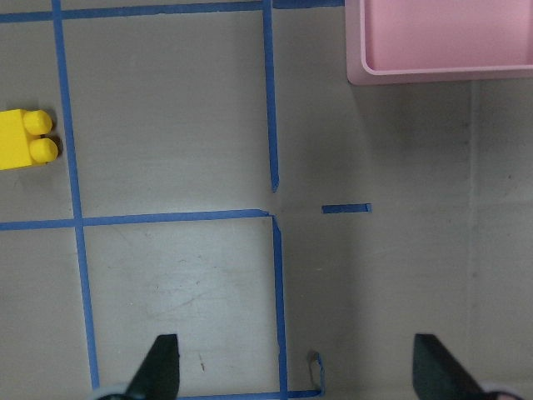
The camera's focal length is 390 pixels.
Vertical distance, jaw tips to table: 314 mm.
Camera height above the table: 466 mm.
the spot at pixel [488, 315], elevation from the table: 0 mm.
